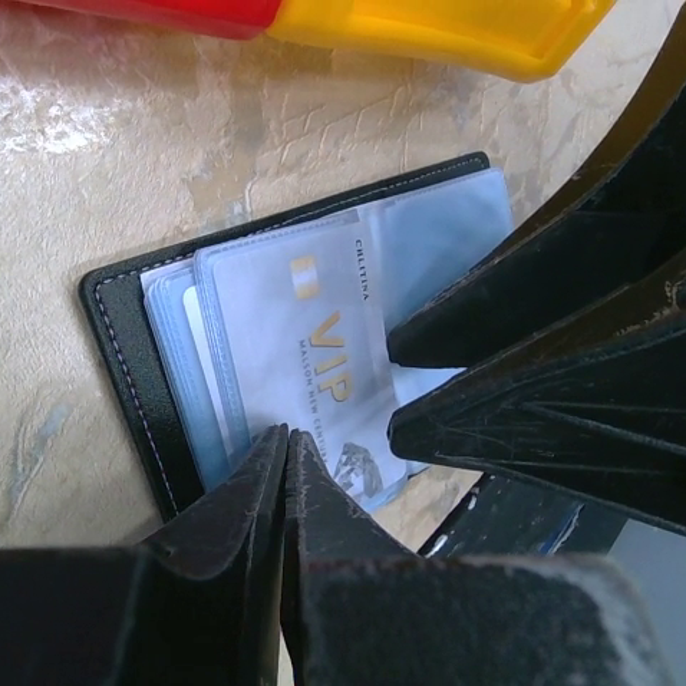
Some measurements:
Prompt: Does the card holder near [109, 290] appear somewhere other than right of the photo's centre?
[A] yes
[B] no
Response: [A] yes

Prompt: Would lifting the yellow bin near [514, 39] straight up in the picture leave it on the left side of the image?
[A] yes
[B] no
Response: [B] no

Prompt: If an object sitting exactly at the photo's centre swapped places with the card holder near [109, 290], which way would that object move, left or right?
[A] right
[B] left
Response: [B] left

